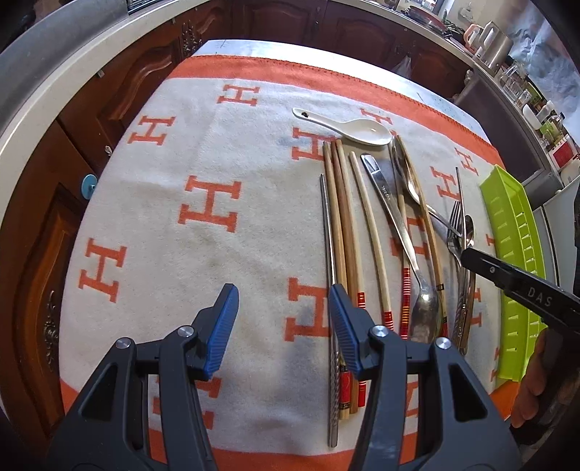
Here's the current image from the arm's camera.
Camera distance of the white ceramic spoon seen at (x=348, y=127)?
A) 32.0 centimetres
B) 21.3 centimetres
B)
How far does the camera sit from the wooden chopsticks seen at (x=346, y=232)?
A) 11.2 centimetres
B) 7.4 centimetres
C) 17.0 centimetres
C)
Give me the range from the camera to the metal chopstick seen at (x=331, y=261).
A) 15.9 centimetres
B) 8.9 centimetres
A)
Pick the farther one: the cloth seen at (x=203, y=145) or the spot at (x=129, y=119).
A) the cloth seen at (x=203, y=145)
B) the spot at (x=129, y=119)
B)
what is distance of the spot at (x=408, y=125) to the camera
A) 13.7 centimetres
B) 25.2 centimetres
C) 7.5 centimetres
B)
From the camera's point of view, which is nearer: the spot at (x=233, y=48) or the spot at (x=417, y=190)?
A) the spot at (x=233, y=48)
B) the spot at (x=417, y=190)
B)
